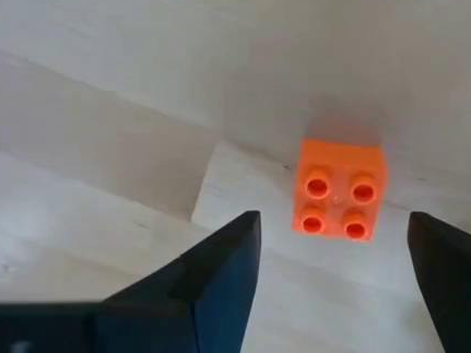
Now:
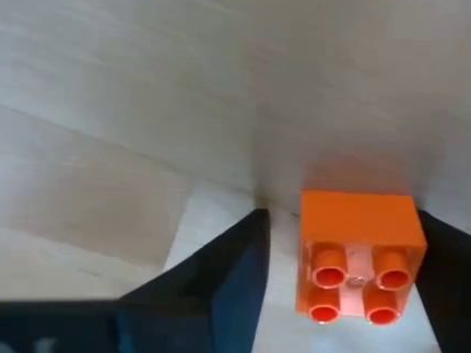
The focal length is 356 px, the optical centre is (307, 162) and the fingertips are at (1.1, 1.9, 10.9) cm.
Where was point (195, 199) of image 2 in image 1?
[216, 156]
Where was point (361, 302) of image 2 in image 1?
[340, 222]
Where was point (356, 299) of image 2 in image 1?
[337, 220]
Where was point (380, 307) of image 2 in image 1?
[354, 221]
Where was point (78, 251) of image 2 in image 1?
[135, 203]
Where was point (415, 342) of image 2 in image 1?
[402, 297]
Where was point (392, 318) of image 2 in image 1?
[364, 233]
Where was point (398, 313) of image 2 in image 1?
[368, 229]
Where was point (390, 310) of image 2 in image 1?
[362, 225]
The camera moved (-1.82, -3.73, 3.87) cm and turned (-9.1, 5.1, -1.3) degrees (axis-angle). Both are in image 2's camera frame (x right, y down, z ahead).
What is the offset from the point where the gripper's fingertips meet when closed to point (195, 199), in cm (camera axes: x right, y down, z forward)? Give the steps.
Same point in image 1: (216, 156)
Lens distortion: small
Corrected for the turn = (216, 156) rotated by (9.1, -5.1, 1.3) degrees = (180, 95)
Disparity in y = 95 − 199 = -104 px
Pixels from centre = 95 − 162 = -67 px
Depth = (focal length × move down − pixels from centre × move ahead) ÷ disparity = (356 × (-3.73) − (-67) × 3.87) ÷ (-104) = (-1327.88 − (-259.29)) ÷ (-104) = -1068.59 ÷ (-104) = 10.3 cm
Right of the camera = (x − centre x) × depth ÷ focal length = (195 − 307) × 10.3 ÷ 356 = -3.2 cm
Down from the camera = (y − centre y) × depth ÷ focal length = (199 − 162) × 10.3 ÷ 356 = 1.1 cm
Offset = (right, down, depth) − fingertips = (-3.2, 1.1, 10.3) − (1.1, 1.9, 10.9) = (-4.3, -0.8, -0.6) cm
Is that point where the fingertips would close? maybe
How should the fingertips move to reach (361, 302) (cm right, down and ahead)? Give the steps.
Same point in image 1: (340, 222)
Lens distortion: small
Corrected for the turn = (340, 222) rotated by (9.1, -5.1, 1.3) degrees = (307, 165)
Disparity in y = 165 − 302 = -137 px
Pixels from centre = 165 − 162 = 3 px
Depth = (focal length × move down − pixels from centre × move ahead) ÷ disparity = (356 × (-3.73) − 3 × 3.87) ÷ (-137) = (-1327.88 − 11.61) ÷ (-137) = -1339.49 ÷ (-137) = 9.8 cm
Right of the camera = (x − centre x) × depth ÷ focal length = (361 − 307) × 9.8 ÷ 356 = 1.5 cm
Down from the camera = (y − centre y) × depth ÷ focal length = (302 − 162) × 9.8 ÷ 356 = 3.9 cm
Offset = (right, down, depth) − fingertips = (1.5, 3.9, 9.8) − (1.1, 1.9, 10.9) = (0.4, 2.0, -1.1) cm
Is that point where the fingertips would close? maybe
